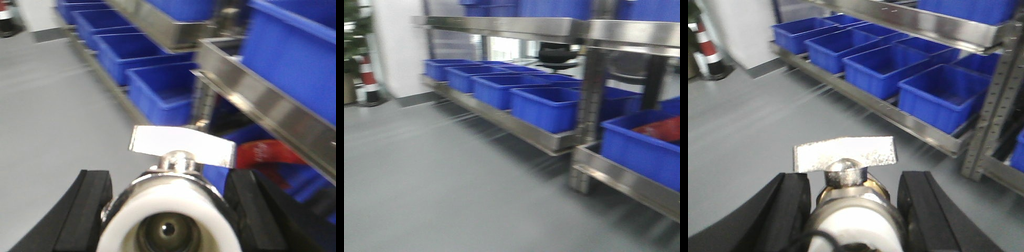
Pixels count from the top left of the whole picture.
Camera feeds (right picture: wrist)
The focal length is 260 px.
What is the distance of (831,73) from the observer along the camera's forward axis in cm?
172.2

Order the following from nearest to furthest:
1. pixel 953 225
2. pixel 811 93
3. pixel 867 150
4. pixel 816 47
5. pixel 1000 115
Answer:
pixel 953 225 < pixel 867 150 < pixel 1000 115 < pixel 816 47 < pixel 811 93

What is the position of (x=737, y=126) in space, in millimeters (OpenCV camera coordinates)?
(-876, 96, 2032)

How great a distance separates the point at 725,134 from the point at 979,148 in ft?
5.61

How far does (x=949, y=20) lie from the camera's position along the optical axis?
923mm

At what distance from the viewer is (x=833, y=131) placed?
5.995 feet

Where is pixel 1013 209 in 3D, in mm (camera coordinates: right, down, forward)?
(779, 456, 1238)

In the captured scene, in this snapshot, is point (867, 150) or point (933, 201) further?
point (867, 150)

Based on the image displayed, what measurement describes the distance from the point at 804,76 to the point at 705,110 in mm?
926

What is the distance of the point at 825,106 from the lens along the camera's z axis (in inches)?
83.15

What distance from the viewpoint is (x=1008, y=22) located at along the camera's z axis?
862 mm

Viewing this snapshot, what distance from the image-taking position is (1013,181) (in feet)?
3.55

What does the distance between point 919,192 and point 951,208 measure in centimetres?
1.3

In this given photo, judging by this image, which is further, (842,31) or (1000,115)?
(842,31)

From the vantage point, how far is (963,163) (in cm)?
137.0

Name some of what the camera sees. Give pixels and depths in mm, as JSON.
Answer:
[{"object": "valve", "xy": [845, 155], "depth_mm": 117}]

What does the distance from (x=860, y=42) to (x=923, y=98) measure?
0.94m

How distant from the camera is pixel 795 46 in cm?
202.7
